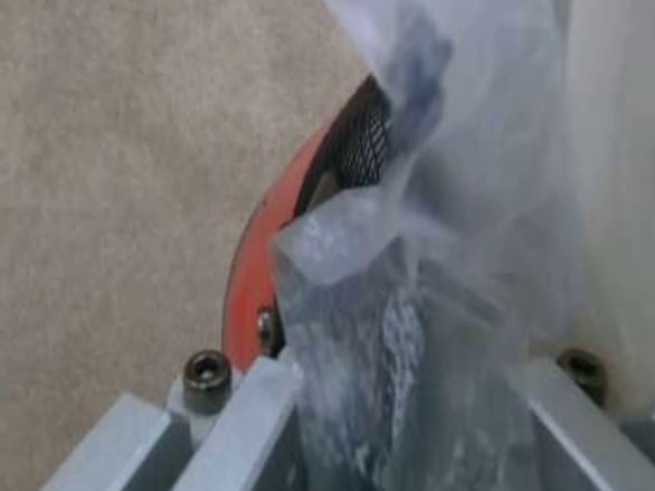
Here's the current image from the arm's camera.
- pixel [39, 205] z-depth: 0.479m.
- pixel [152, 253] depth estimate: 0.500m.
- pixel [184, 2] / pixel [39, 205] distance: 0.258m.
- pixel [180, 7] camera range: 0.626m.
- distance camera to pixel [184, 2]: 0.630m.
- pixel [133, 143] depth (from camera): 0.536m.
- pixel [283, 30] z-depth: 0.672m.
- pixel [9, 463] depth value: 0.401m.
